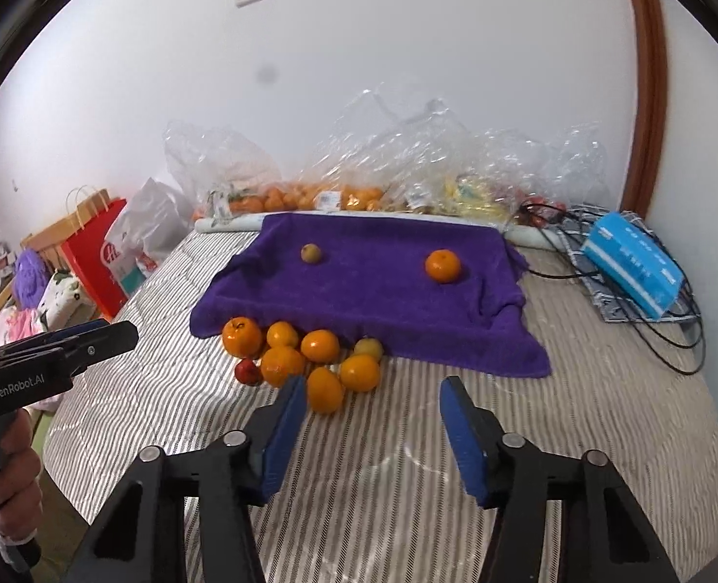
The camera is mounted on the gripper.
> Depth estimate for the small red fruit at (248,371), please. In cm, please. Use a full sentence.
The distance between the camera and the small red fruit at (248,371) comes out to 26.4 centimeters.
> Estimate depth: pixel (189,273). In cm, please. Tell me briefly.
The range from the camera to pixel (189,273) is 44.9 centimeters.
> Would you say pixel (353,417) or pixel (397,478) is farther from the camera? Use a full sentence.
Comparing pixel (353,417) with pixel (397,478), the object at greater depth is pixel (353,417).
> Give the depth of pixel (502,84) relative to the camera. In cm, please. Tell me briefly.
Measured from the camera, pixel (502,84) is 40.4 centimeters away.
